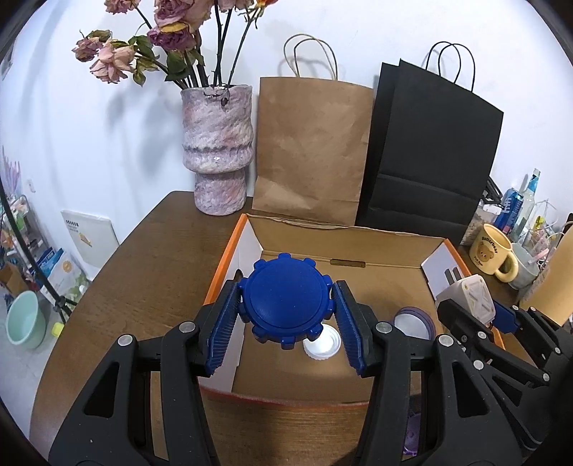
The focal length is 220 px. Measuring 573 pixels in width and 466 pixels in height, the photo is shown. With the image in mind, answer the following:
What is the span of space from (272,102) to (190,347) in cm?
38.6

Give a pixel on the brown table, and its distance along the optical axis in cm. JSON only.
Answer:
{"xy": [143, 286], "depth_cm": 25.8}

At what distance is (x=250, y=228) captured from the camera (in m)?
0.299

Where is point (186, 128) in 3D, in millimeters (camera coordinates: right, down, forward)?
(-160, -161, 310)

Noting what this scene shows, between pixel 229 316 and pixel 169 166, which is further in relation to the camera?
pixel 169 166

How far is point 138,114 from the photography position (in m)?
0.401

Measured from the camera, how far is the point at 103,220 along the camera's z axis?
1.975 feet

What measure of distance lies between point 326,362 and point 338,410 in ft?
0.192

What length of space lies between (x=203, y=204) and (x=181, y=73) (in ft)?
0.801

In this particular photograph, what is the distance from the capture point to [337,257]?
332 mm

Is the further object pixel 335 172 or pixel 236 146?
pixel 335 172

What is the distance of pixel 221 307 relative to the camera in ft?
0.286

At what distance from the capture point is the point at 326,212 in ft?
1.348

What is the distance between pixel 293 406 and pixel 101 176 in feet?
2.513

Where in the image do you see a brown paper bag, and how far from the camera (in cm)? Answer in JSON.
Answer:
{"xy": [311, 151], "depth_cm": 36.8}

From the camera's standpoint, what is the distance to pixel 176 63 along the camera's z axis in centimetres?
24.6

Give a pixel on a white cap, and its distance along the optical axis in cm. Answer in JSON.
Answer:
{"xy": [322, 346], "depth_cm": 20.7}

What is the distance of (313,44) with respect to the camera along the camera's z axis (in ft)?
0.997

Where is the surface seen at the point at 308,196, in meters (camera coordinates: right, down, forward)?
(0.044, -0.056, 0.406)

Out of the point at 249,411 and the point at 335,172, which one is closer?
the point at 249,411

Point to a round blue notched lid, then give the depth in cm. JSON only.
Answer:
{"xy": [284, 299], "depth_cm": 10.7}

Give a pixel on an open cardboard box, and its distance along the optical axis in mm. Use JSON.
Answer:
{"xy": [358, 233], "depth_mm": 302}

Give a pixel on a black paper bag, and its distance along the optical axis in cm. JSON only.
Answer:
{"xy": [429, 151], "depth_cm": 29.6}
